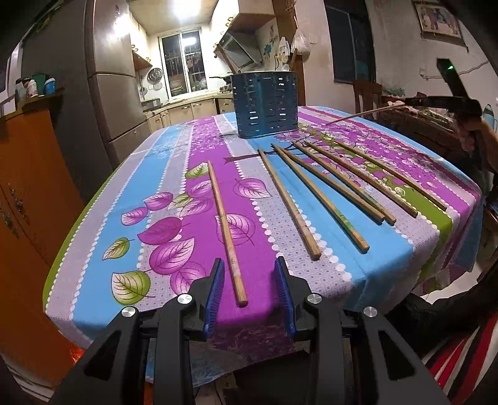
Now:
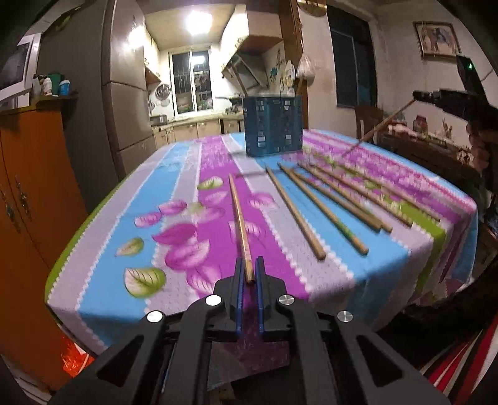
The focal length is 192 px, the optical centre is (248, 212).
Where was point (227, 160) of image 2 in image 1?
[219, 143]
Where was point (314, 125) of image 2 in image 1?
[311, 101]
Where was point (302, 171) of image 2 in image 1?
[297, 153]
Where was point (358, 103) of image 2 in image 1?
[356, 78]
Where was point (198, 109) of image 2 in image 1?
[192, 90]
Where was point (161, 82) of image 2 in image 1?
[152, 66]
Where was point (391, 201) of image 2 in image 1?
[394, 186]
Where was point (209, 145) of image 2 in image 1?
[201, 127]
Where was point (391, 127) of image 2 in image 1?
[390, 103]
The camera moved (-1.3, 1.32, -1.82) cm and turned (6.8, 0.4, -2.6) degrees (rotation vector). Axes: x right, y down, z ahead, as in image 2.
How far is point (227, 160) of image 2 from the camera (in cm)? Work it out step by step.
Same point in image 1: (219, 143)
Lens distortion: small
With the camera's turn undone = (219, 143) rotated by (-6.8, -0.4, 2.6) degrees = (221, 167)
Shift in y = 167 - 160 = 7 px, too small to triangulate
Depth by eye ≈ 41.3 cm
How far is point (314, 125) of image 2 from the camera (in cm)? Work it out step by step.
Same point in image 1: (311, 101)
Lens distortion: too large to triangulate
Depth by eye ≈ 156.2 cm
